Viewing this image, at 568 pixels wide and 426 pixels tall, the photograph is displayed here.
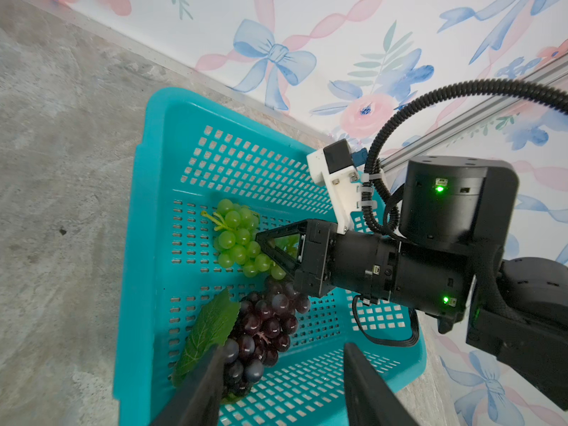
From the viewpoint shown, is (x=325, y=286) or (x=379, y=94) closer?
(x=325, y=286)

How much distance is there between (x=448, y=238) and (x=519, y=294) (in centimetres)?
5.4

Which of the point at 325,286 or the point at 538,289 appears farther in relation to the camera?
the point at 325,286

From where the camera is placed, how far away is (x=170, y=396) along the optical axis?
20.7 cm

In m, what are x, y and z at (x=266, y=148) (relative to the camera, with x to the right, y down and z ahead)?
(-0.019, -0.065, 0.262)

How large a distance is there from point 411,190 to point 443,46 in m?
0.407

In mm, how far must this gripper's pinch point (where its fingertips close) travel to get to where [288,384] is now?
181

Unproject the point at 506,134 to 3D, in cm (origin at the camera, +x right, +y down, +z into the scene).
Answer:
(51.8, -17.2, 55.6)

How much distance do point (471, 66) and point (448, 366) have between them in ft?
2.117

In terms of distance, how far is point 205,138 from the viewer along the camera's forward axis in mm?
231

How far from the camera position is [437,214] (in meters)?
0.160

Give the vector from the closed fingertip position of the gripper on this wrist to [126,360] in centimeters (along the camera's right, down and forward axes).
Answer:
(-8.1, 1.8, 2.6)

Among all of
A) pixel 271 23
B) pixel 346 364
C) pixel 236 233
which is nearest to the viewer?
pixel 346 364

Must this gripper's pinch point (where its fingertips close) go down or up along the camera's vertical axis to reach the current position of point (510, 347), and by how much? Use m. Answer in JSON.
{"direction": "down", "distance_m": 0.030}

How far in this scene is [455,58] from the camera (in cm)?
45.0

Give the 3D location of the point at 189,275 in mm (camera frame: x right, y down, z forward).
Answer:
(-100, 62, 253)

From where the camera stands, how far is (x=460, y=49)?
0.433m

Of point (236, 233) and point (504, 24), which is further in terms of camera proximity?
point (504, 24)

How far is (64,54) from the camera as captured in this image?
0.249 m

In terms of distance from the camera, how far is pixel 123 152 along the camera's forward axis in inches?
9.99

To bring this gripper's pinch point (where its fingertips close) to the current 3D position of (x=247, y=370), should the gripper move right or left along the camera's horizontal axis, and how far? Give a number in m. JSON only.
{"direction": "left", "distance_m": 0.032}

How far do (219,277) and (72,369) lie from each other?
13.4cm

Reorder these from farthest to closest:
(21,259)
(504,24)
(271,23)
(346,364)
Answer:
1. (504,24)
2. (271,23)
3. (21,259)
4. (346,364)

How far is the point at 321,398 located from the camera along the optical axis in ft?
0.697

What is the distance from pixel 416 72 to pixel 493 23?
0.120 meters

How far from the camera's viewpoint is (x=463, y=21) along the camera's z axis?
1.275ft

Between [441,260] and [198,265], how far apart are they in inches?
9.04
